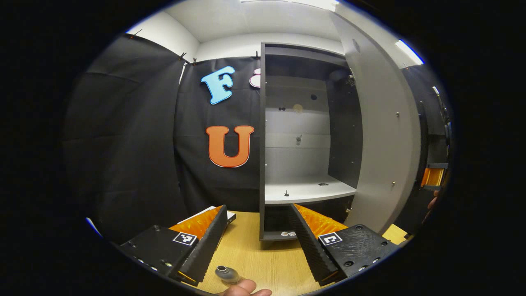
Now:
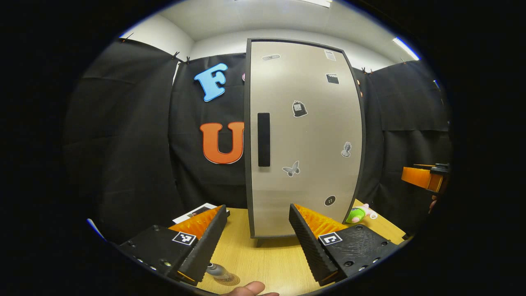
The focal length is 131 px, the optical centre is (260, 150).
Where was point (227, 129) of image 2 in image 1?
[233, 133]
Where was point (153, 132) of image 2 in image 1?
[158, 133]
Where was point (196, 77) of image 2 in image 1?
[203, 79]
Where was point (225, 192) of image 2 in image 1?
[231, 196]
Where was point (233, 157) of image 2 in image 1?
[239, 160]
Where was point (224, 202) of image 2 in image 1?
[227, 205]
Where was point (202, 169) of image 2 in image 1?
[207, 172]
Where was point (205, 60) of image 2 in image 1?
[212, 62]
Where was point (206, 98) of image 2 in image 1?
[213, 101]
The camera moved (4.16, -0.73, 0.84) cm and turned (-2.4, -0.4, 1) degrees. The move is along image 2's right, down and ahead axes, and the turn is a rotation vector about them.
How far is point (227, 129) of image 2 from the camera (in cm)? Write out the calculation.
Match in image 1: (233, 133)
Lens distortion: small
Without the rotation = (233, 133) rotated by (2.4, 0.4, -1) degrees = (233, 128)
Shift in x = 233 − 227 = 6 px, too small to triangulate
Depth ≈ 77.4 cm
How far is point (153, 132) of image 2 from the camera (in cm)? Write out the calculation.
Match in image 1: (158, 133)
Lens distortion: too large to triangulate
Depth ≈ 60.8 cm
